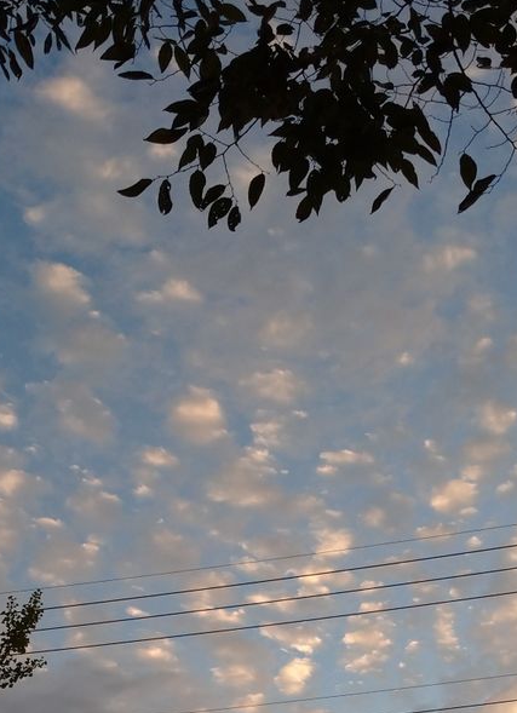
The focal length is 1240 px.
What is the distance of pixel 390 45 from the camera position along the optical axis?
18.4 ft

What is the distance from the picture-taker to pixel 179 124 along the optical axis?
498 centimetres

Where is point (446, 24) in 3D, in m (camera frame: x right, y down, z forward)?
(0.82, -1.44, 5.54)

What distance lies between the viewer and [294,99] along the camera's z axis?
211 inches

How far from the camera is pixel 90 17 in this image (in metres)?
6.54

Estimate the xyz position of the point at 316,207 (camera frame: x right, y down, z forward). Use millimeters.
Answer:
(239, -612, 5176)

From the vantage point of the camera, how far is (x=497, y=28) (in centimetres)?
537

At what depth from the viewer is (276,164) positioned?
5215 mm

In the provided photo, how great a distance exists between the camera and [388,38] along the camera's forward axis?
18.5 feet

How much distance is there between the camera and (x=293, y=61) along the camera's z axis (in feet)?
17.9

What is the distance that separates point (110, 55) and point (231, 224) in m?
0.92

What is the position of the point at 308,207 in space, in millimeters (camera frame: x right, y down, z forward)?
(203, -609, 5152)

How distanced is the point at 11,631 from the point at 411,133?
951cm

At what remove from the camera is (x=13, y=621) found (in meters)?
13.4
